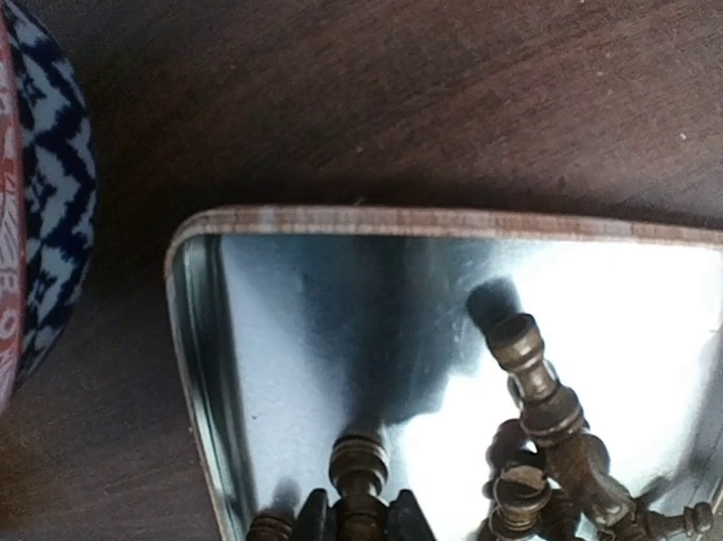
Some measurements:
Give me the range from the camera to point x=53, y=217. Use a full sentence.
Relative to the camera, point x=53, y=217 sits at a depth of 6.4 centimeters.
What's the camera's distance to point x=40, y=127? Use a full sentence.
The distance from the camera to point x=40, y=127 is 5.8 centimeters.
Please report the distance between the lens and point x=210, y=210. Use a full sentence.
From where the picture was taken, point x=210, y=210 is about 10.0 centimeters away.
